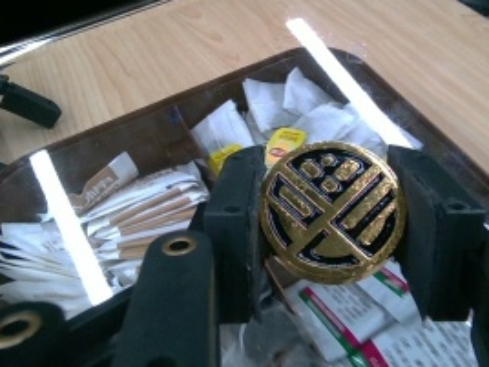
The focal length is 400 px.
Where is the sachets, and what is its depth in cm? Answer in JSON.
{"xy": [143, 203], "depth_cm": 23.3}
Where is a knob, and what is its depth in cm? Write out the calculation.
Location: (331, 209)
Endpoints: (332, 143), (332, 283)
Apparent size = 283 - 143 = 140 px
Physical size ≈ 3.3 cm
Distance from the camera = focal length * physical size / apparent size = 400 * 3.3 / 140 = 9.4 cm
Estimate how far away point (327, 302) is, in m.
0.200
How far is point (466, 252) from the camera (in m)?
0.074
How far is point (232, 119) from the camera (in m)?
0.262
